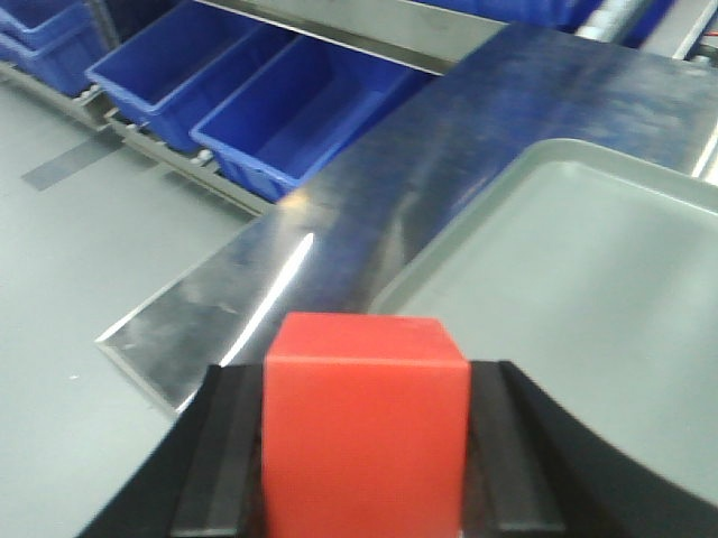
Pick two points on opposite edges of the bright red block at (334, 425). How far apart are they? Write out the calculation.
True size ≈ 3.5 cm
Edges: (261, 425), (469, 425)
Size in pixels = 469 - 261 = 208 px
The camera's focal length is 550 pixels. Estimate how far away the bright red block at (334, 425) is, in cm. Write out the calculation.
Distance from the camera = focal length * true size / size in pixels = 550 * 3.5 / 208 = 9.3 cm
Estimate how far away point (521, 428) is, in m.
0.091
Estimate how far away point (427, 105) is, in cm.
50.1
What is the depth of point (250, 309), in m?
0.362
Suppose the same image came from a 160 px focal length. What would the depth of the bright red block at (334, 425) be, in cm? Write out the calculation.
Distance from the camera = focal length * true size / size in pixels = 160 * 3.5 / 208 = 2.7 cm
